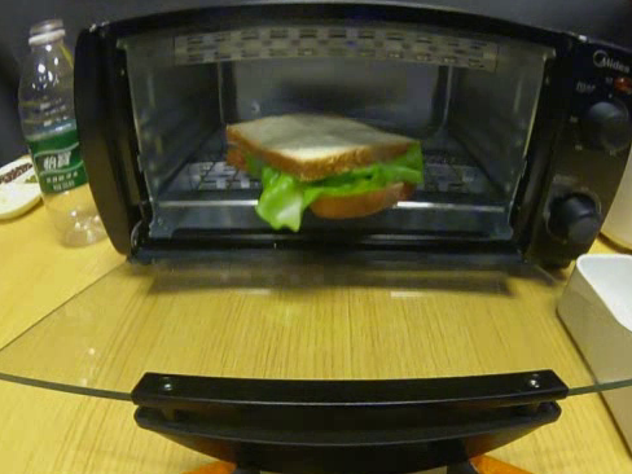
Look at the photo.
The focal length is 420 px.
The spot at pixel x=560, y=216 appears at a camera distance of 22.6 cm.
From the lens, the electric oven near x=352, y=132 is about 27.0 cm away.
In camera coordinates, the plastic bottle near x=49, y=132 has a depth of 26.4 cm.
Looking through the camera, the spot at pixel x=538, y=171 is about 22.1 cm away.
The spot at pixel x=596, y=152 is more remote from the camera than the spot at pixel x=228, y=396 by 10.2 cm.
Looking at the spot at pixel x=611, y=381 and the spot at pixel x=373, y=320, the camera sits closer to the spot at pixel x=611, y=381.
Relative to the camera, the oven door near x=328, y=320 sits at a depth of 23.8 cm.
